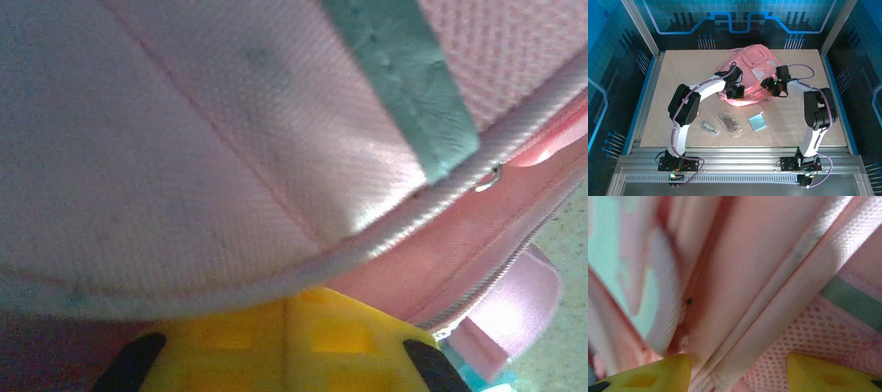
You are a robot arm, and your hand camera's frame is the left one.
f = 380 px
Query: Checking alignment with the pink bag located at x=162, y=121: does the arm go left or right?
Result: left
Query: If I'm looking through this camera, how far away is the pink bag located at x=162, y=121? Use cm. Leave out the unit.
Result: 5.7
